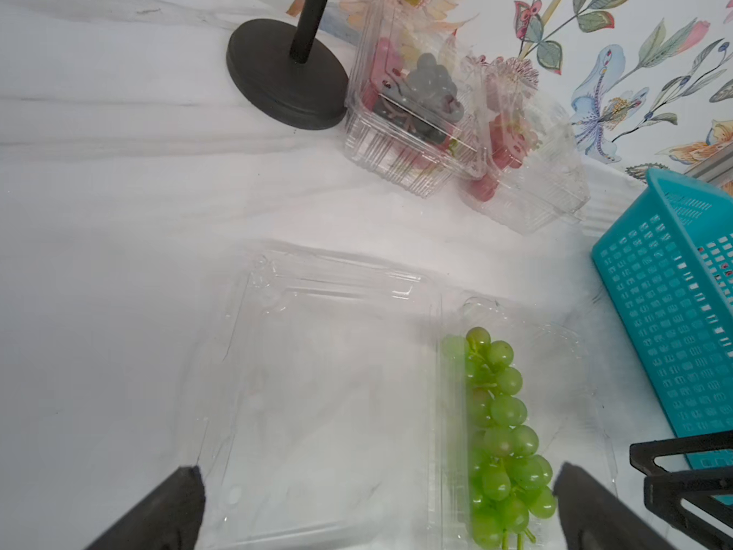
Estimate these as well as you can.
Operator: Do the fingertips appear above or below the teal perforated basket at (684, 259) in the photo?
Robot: below
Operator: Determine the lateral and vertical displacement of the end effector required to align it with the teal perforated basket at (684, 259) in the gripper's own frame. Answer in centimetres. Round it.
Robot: 30 to the right, then 5 down
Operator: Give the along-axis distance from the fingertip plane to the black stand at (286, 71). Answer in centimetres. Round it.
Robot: 29
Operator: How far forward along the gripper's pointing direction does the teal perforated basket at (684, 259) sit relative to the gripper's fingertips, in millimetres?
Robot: 264
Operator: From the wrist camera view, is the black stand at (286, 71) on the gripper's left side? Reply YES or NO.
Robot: YES
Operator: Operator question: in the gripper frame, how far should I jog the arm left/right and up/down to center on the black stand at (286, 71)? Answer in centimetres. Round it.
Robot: 8 to the left, then 10 up
